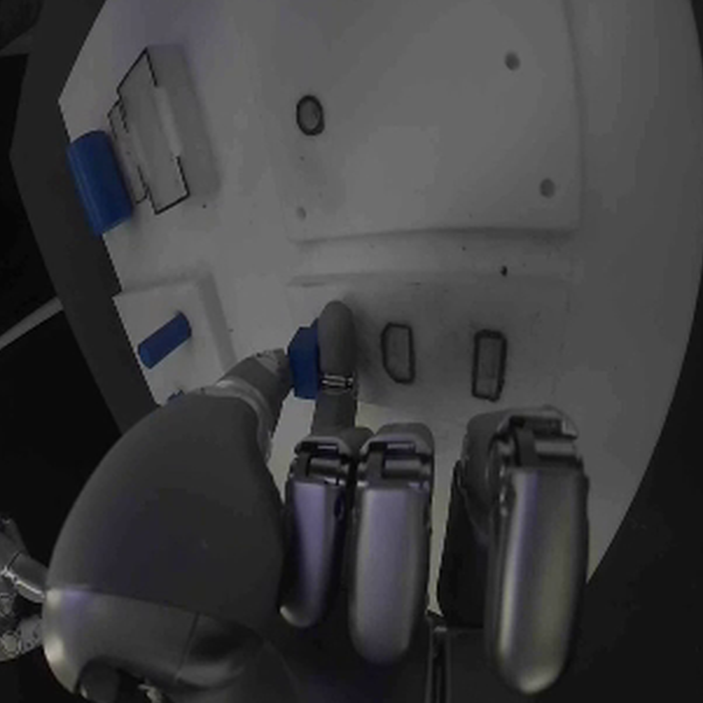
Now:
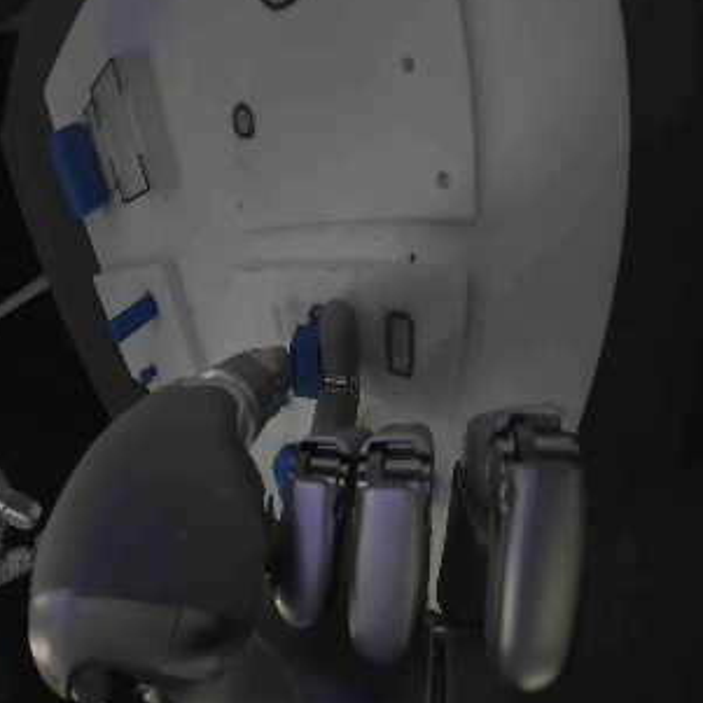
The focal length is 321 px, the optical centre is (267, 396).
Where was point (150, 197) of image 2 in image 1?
[186, 206]
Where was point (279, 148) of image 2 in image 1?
[354, 146]
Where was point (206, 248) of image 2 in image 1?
[252, 262]
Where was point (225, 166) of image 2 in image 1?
[284, 168]
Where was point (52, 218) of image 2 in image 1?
[68, 238]
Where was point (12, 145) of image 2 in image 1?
[25, 164]
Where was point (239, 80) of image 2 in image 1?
[306, 69]
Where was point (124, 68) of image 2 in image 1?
[161, 61]
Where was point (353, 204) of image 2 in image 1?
[444, 211]
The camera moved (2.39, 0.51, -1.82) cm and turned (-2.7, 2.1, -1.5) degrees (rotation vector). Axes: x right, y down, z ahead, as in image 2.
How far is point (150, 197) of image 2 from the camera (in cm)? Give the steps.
Match in image 1: (186, 206)
Lens distortion: too large to triangulate
Estimated depth: about 19.4 cm
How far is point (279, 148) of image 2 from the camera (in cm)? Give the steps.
Match in image 1: (354, 146)
Lens distortion: too large to triangulate
Estimated depth: about 11.2 cm
